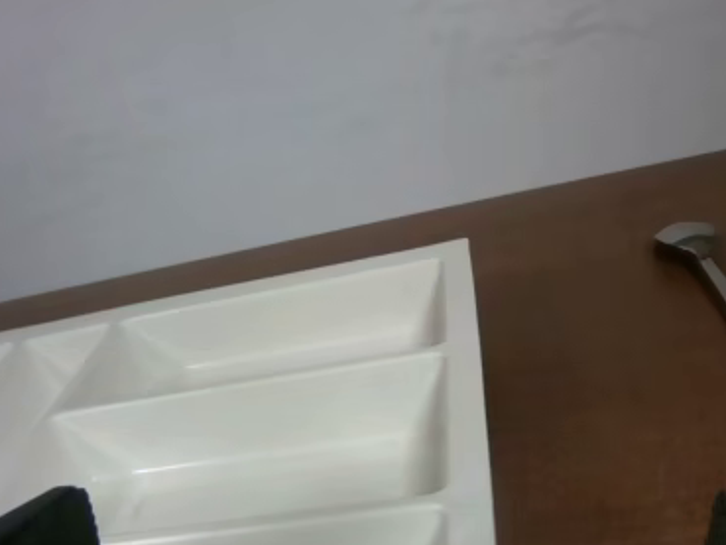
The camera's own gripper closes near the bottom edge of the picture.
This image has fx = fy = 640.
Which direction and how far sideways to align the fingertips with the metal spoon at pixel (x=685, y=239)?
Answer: It's 20.1 cm to the right.
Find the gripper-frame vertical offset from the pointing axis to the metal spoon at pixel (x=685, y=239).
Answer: It's 8.4 cm down in the gripper's frame.
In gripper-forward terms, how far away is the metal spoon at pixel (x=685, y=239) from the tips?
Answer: Around 34.7 cm to go.
